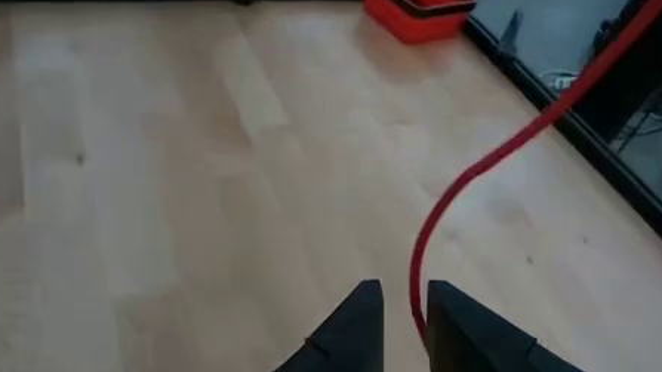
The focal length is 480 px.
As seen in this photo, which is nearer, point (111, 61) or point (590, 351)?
point (590, 351)

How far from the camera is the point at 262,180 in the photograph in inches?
15.84

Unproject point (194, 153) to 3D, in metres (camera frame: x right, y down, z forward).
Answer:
(-0.112, -0.026, 0.410)

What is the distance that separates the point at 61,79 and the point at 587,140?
52.2 cm

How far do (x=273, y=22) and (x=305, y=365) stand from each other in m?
0.559

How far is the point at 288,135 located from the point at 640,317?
0.339m

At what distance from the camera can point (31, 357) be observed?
27.6 cm

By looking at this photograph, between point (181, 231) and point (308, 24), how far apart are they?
0.338m

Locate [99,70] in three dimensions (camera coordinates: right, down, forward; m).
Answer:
(-0.211, -0.105, 0.461)

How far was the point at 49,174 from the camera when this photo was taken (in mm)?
369

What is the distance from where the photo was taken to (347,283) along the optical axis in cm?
34.7

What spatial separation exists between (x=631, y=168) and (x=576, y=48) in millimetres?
2459

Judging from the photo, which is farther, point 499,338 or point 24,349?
point 24,349

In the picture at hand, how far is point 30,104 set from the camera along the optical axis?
1.360 ft

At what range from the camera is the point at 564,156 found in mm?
506

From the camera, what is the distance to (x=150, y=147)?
40.5 cm

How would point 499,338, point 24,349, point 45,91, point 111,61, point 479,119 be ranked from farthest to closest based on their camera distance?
point 479,119 > point 111,61 > point 45,91 > point 24,349 > point 499,338

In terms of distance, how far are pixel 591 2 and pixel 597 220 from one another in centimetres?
324.1

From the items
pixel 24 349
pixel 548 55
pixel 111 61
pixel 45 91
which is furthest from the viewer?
pixel 548 55

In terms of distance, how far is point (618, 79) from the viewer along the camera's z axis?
943 millimetres

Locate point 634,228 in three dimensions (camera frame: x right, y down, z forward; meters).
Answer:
(0.297, 0.042, 0.447)

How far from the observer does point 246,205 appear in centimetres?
38.2

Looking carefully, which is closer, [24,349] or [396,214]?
[24,349]
